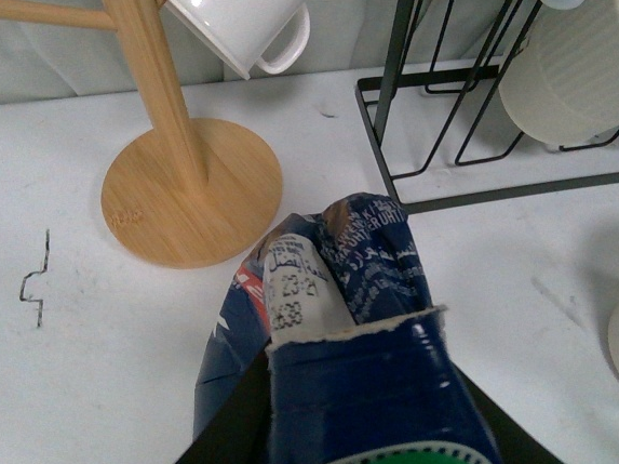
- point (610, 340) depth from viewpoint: 0.261 meters.
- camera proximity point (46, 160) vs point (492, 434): Point (492, 434).
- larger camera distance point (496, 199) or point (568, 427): Point (496, 199).
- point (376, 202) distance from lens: 0.082 meters.
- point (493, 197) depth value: 0.317 meters.
